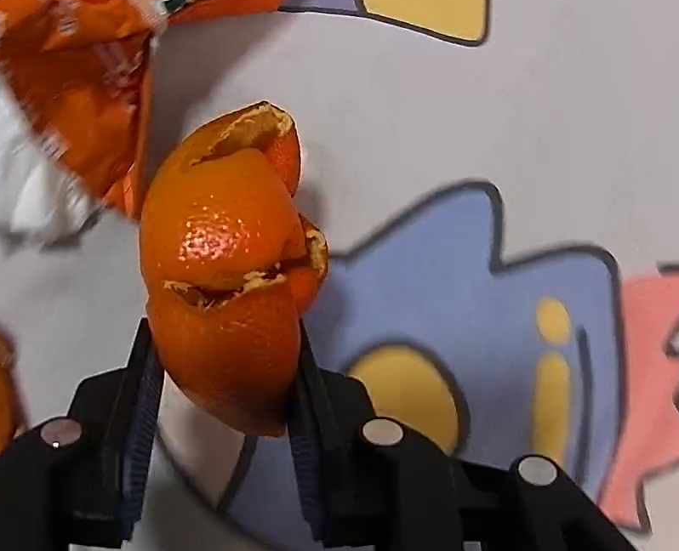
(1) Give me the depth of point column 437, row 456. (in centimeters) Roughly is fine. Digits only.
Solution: 8
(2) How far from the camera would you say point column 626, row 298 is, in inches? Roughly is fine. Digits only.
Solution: 6
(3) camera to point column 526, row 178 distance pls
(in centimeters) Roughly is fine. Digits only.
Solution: 17
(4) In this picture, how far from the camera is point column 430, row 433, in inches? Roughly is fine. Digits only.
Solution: 6
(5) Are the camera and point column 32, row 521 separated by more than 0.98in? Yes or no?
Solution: yes
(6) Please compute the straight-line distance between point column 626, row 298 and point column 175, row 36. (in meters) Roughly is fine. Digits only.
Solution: 0.19
